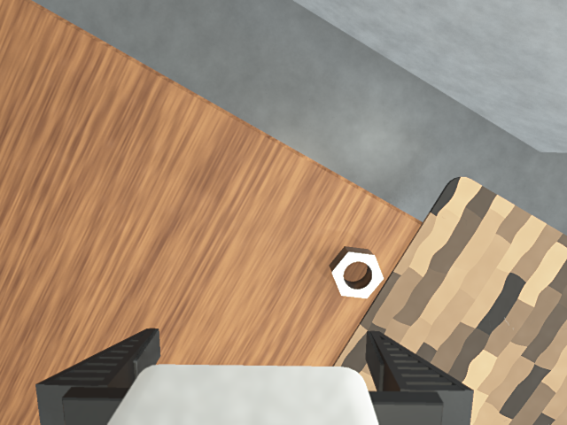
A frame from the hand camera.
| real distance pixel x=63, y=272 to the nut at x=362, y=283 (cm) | 18 |
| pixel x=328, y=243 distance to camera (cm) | 23 |
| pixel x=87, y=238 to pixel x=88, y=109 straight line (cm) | 7 |
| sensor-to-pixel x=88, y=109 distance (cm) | 21 |
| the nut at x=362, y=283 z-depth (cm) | 23 |
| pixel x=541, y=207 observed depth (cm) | 109 |
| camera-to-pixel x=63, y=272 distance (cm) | 23 |
